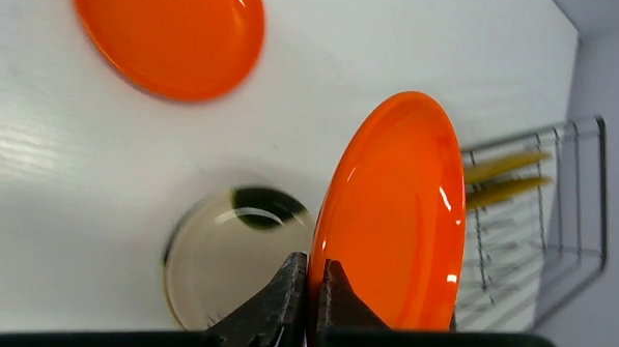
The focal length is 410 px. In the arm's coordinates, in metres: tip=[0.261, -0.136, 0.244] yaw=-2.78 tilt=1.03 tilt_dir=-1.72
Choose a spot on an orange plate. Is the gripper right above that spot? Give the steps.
Orange plate: at (180, 30)
Where the gripper would land: (145, 231)
Offset right in the picture ≈ 0.026 m
Offset up in the picture ≈ 0.164 m
Picture right, in the arm's axes = (cos(yaw), sin(yaw)) = (cos(-2.78), sin(-2.78)) = (-0.935, -0.354)
Picture up, in the arm's axes = (-sin(yaw), cos(yaw)) = (0.354, -0.935)
Move = offset right · picture right + offset up · picture up = 0.026 · (-0.935, -0.354) + 0.164 · (0.354, -0.935) = (0.034, -0.163) m
Target = tip + move = (0.261, -0.136) + (0.034, -0.163) = (0.295, -0.299) m
Distance to move = √(0.034² + (-0.163)²) = 0.167 m
Lined up (within 0.02 m)? 0.167 ≥ 0.02, so no
